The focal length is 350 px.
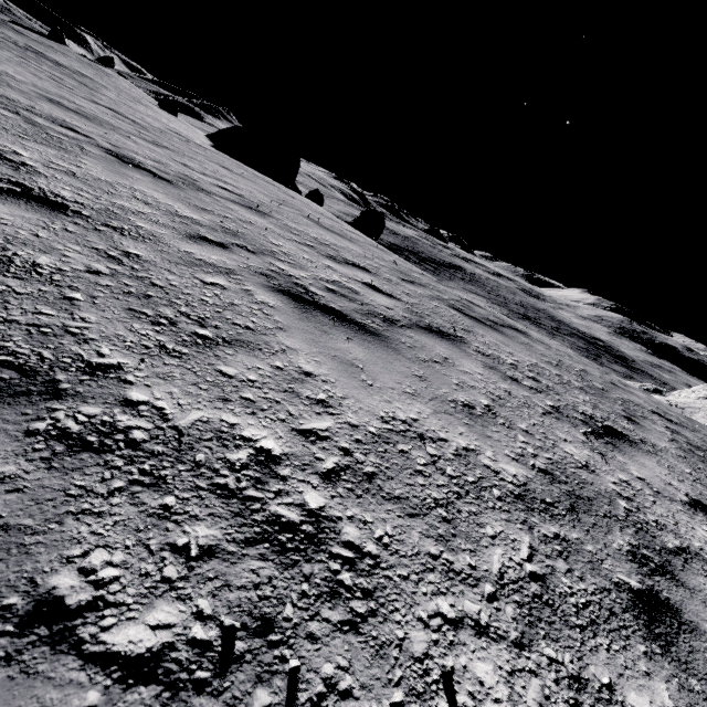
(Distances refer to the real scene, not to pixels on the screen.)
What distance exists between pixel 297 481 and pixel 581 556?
147 centimetres

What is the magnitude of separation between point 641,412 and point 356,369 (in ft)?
18.9

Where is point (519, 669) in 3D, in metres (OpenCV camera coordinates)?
(0.52, 0.99, 1.11)

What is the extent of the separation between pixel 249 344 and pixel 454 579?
157 centimetres

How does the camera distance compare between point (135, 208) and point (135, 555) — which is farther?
point (135, 208)

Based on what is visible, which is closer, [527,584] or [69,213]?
[527,584]

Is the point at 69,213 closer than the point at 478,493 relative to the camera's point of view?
No

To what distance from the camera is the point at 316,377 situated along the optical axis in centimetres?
213

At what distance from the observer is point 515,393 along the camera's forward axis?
356 cm

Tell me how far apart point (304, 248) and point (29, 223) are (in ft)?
11.1

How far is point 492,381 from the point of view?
11.7ft

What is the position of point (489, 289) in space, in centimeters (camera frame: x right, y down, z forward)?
(2445, -1138, 6334)

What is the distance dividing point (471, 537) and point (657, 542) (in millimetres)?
1553

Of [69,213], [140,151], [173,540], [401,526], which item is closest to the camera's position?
[173,540]

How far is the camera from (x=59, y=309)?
1653 millimetres

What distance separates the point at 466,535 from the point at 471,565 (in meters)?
0.14

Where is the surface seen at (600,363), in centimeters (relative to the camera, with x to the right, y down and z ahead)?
(3374, 143, 4831)

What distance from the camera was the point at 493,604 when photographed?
50.2 inches

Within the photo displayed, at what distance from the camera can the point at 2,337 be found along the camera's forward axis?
4.49 ft

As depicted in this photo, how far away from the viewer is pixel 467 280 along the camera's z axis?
210ft

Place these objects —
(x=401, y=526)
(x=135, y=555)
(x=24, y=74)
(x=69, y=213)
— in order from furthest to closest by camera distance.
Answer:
(x=24, y=74), (x=69, y=213), (x=401, y=526), (x=135, y=555)

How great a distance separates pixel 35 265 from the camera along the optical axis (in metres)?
1.88

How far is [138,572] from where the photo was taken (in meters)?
0.90
